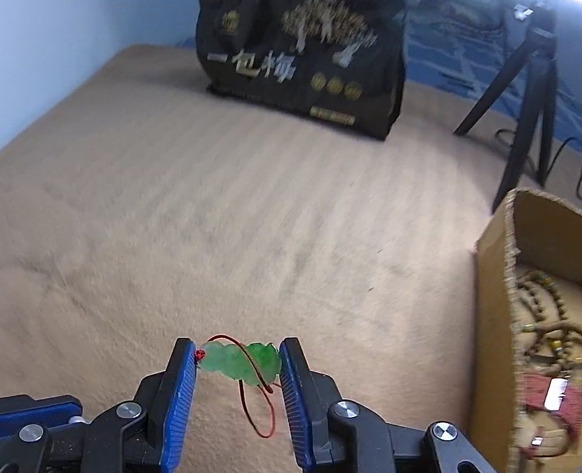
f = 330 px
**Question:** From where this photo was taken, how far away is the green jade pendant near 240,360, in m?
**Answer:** It's 0.111 metres away.

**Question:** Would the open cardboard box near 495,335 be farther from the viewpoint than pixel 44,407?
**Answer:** yes

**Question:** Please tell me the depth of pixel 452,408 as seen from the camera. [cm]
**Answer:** Around 15.2 centimetres.

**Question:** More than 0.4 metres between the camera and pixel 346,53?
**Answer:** no

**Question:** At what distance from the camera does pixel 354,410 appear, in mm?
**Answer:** Approximately 75 millimetres.

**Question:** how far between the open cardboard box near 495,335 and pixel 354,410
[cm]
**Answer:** About 11.8 centimetres, straight-line.

